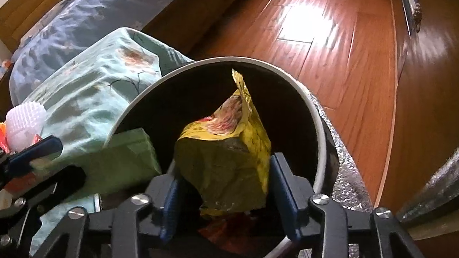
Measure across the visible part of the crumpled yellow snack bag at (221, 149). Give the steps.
True size ≈ 4.8 cm
Edges: (177, 168), (265, 131)
Apparent size = √((265 - 177)² + (168 - 131)²) = 95 px
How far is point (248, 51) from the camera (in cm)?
93.2
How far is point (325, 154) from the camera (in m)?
0.124
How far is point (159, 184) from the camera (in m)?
0.088
